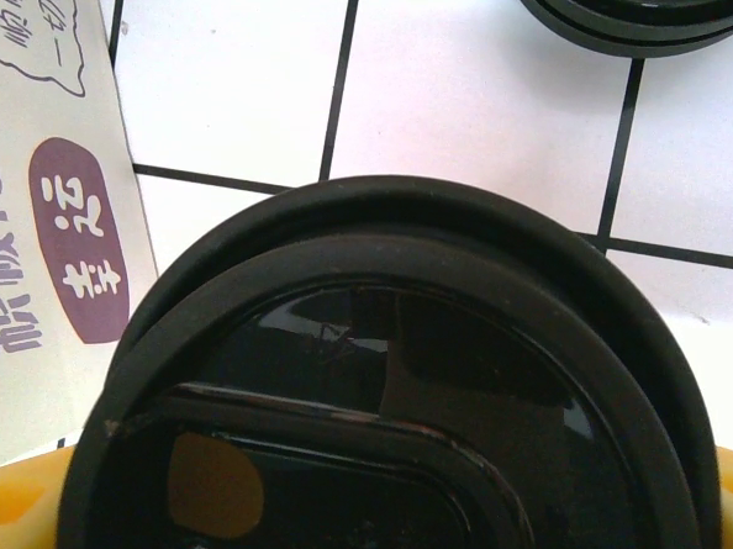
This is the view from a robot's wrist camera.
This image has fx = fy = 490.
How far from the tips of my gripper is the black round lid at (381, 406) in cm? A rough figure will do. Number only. 4
